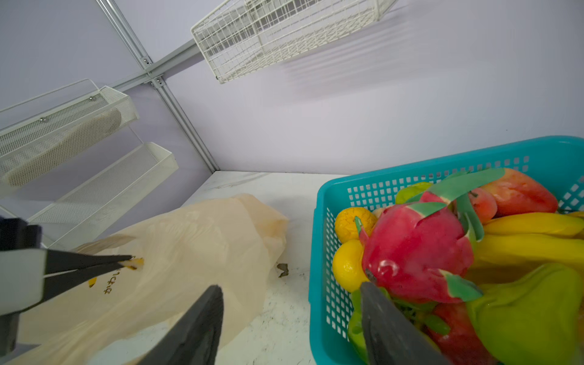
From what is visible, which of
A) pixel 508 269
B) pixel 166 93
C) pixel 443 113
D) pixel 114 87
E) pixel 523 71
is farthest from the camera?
pixel 166 93

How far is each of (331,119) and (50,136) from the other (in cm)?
60.4

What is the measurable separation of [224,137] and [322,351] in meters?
0.67

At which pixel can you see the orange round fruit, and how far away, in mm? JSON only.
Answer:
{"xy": [349, 223], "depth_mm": 319}

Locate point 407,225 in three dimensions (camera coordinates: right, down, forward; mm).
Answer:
(116, 44, 199)

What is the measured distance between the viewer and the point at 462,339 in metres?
0.20

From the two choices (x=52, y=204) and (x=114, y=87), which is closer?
(x=52, y=204)

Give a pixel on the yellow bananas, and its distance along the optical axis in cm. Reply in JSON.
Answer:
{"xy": [530, 240], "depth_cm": 20.5}

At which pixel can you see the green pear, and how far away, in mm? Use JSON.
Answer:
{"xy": [530, 315], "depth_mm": 158}

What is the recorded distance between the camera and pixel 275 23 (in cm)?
39.8

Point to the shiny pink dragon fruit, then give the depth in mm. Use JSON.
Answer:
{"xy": [413, 249], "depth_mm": 186}

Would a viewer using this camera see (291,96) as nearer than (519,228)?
No

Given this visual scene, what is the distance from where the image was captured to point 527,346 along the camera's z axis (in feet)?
0.49

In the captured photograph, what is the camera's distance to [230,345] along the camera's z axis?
13.18 inches

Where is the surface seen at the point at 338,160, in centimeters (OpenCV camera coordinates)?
(13.5, -4.1, 55.0)

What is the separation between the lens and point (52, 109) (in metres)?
0.52

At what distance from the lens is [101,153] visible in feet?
1.96

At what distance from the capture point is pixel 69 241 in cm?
47.3

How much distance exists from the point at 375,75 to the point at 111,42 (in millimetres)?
758

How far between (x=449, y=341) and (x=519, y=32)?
14.72 inches

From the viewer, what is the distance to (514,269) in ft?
0.70
